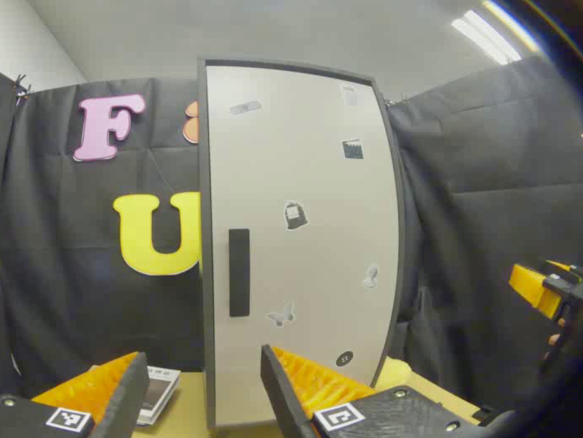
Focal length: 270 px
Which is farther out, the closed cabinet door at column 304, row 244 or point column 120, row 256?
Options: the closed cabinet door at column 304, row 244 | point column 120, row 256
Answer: point column 120, row 256
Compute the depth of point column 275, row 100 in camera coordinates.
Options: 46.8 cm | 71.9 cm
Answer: 46.8 cm
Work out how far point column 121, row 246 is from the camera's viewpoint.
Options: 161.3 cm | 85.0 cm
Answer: 85.0 cm
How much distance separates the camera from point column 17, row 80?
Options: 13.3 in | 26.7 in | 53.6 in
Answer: 26.7 in
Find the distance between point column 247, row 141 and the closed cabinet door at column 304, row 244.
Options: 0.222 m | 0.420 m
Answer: 0.222 m
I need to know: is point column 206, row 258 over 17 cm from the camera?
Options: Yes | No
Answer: Yes
